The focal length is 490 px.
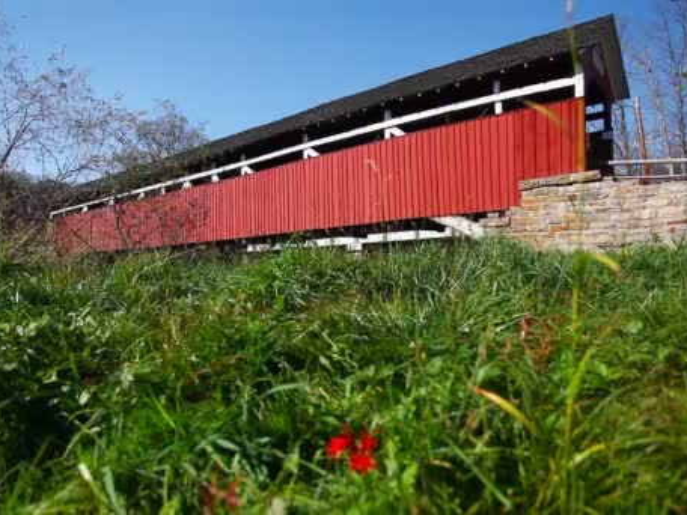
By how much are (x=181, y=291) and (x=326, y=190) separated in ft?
28.5

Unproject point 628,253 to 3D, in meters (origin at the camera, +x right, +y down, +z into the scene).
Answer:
(3.07, -0.04, 5.35)

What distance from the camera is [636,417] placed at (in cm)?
115

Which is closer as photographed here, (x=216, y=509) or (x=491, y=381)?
(x=216, y=509)

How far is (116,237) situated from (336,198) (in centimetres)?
687

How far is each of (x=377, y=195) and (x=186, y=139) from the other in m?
8.45

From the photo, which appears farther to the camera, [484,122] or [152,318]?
[484,122]

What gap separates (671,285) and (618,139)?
87.5 feet

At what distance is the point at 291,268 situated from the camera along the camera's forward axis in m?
3.75

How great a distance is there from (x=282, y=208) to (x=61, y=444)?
12.0 m

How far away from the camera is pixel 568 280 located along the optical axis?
345 cm

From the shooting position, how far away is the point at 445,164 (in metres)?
10.1

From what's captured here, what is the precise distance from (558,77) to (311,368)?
10.3 metres

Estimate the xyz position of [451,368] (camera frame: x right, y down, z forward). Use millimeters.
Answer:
(345, 355, 1580)

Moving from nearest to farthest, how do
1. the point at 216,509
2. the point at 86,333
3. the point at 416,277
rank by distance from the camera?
1. the point at 216,509
2. the point at 86,333
3. the point at 416,277

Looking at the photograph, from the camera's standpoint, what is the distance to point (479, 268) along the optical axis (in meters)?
3.62

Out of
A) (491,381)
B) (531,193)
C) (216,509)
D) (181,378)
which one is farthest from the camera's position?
(531,193)

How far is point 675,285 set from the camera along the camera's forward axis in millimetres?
3038

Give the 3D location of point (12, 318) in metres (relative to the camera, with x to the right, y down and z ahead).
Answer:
(-1.62, 0.30, 2.35)

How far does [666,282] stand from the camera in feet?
10.3

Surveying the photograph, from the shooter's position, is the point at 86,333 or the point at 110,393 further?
the point at 86,333

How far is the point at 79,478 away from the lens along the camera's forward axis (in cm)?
121

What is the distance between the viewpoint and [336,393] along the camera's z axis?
1653 mm
